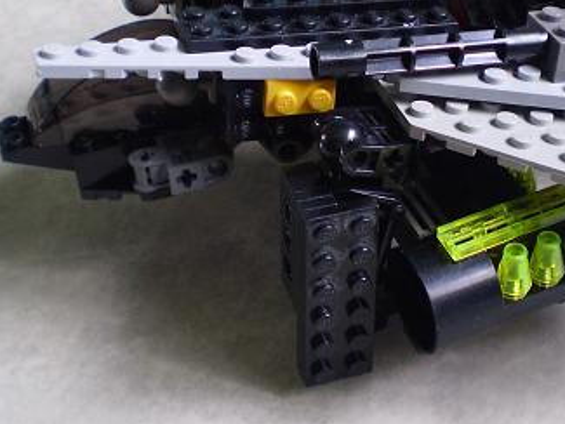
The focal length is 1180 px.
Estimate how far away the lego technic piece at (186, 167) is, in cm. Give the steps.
Edges: (131, 173), (232, 155)
Actual size ≈ 2.4 cm
Size in pixels = √((232 − 131)² + (173 − 155)²) = 103 px
Depth = focal length × actual size / size in pixels = 1180 × 2.4 / 103 = 27.5 cm
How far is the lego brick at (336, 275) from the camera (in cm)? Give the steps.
Edges: (316, 167), (316, 386)
Actual size ≈ 5.0 cm
Size in pixels = 386 − 167 = 219 px
Depth = focal length × actual size / size in pixels = 1180 × 5.0 / 219 = 26.9 cm
